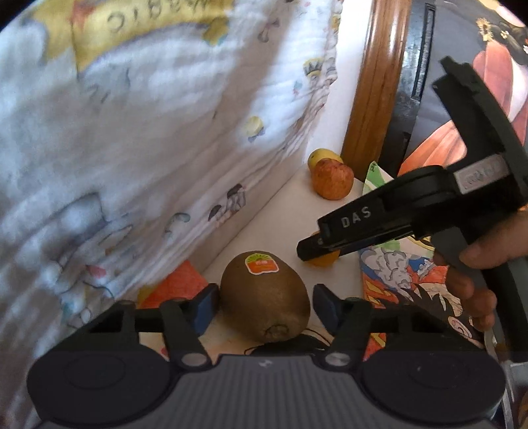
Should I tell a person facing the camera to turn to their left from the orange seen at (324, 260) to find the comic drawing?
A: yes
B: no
A
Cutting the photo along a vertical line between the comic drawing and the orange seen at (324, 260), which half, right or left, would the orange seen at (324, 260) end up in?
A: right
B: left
B
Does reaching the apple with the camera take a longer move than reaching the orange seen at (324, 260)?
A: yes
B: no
A
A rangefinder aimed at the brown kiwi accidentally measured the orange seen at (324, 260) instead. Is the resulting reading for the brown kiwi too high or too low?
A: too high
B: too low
A
